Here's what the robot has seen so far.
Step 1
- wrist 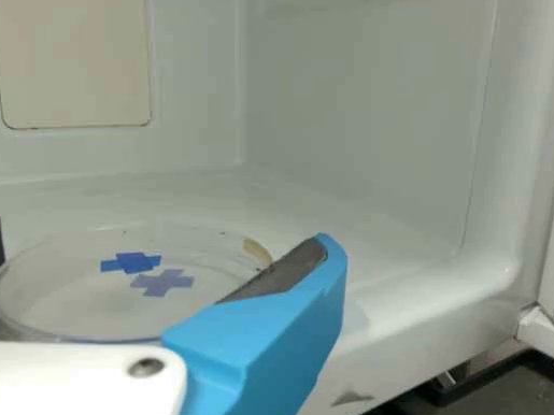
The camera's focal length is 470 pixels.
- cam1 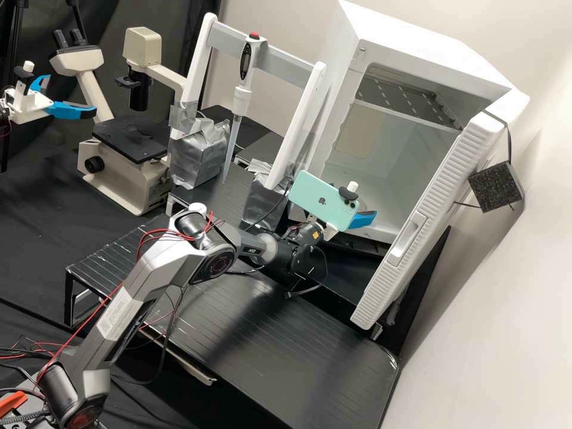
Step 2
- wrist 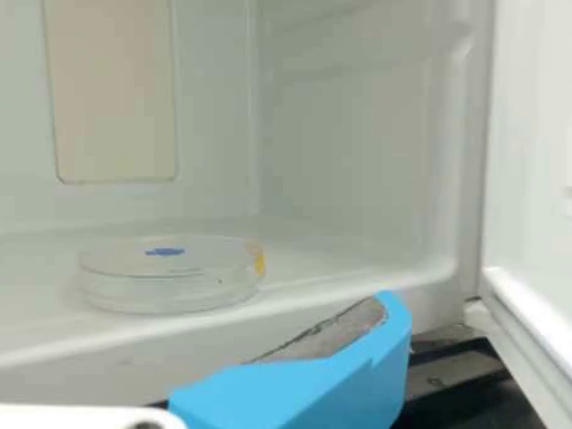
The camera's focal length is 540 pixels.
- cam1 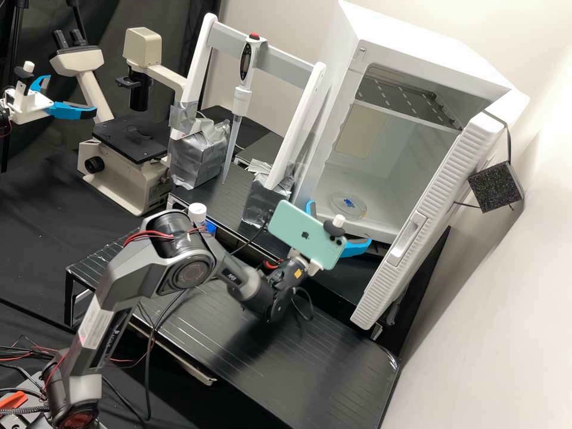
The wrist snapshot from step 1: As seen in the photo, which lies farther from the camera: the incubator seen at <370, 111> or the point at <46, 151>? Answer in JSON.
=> {"estimate": "point at <46, 151>"}
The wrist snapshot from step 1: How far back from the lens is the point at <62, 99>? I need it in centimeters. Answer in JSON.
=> {"estimate_cm": 34.9}
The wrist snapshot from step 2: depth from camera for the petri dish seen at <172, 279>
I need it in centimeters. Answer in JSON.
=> {"estimate_cm": 32.1}
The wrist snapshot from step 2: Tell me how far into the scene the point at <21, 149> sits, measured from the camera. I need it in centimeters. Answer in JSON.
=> {"estimate_cm": 45.1}
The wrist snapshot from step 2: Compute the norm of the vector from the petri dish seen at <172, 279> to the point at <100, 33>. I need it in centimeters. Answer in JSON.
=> {"estimate_cm": 25.2}
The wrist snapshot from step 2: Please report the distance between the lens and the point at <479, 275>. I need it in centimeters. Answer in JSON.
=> {"estimate_cm": 32.6}
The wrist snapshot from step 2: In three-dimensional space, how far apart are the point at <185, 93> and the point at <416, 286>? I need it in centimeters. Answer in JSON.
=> {"estimate_cm": 30.1}
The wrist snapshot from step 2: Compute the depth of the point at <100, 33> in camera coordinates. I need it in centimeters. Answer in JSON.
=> {"estimate_cm": 46.6}
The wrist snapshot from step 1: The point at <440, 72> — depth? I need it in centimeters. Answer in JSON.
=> {"estimate_cm": 24.0}
